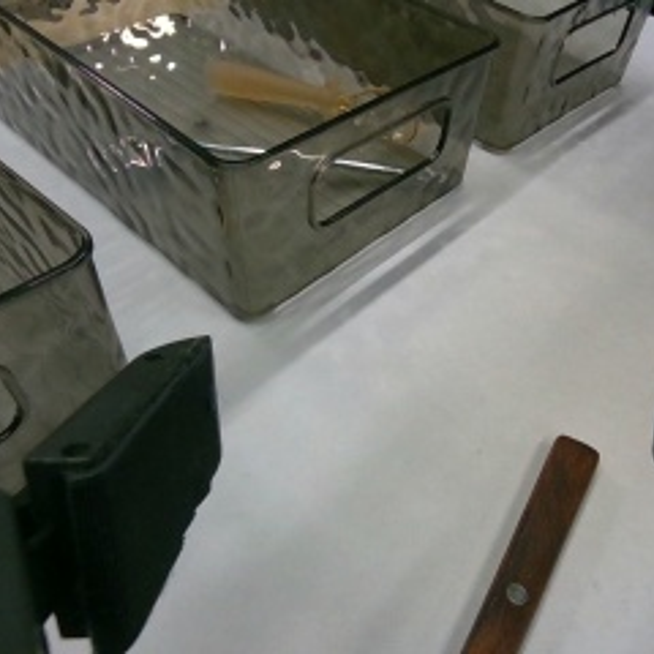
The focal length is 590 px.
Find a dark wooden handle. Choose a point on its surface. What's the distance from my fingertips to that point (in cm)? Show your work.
Where the fingertips would meet: pixel (442, 366), depth ≈ 11.4 cm
Dark wooden handle: pixel (510, 606), depth ≈ 17.1 cm
Ahead = object depth - fingertip depth = 17.1 - 11.4 = 5.7 cm
Right of the fingertips ≈ 2.5 cm
Down from the fingertips ≈ 7.3 cm
Distance = sqrt(ahead^2 + right^2 + down^2) = sqrt(5.7^2 + 2.5^2 + 7.3^2) = 9.6 cm
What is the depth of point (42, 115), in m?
0.267
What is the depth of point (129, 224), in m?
0.266
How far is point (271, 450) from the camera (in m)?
0.205
